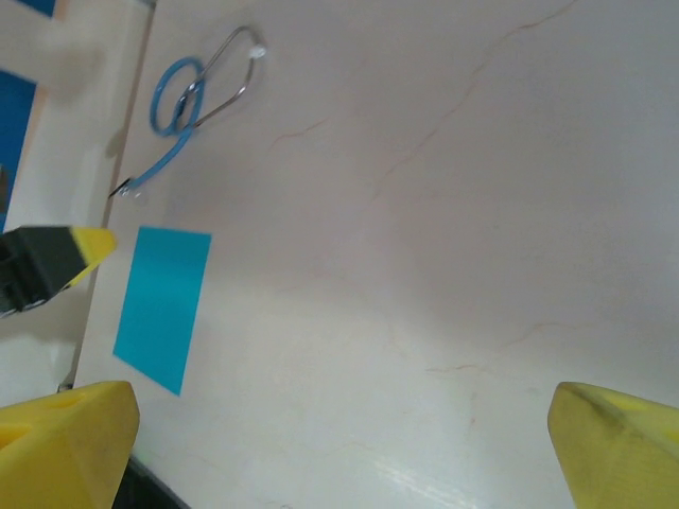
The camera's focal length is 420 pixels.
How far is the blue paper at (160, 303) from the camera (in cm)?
55.7
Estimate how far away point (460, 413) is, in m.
0.280
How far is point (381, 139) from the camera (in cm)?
36.1
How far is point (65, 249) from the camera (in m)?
0.336
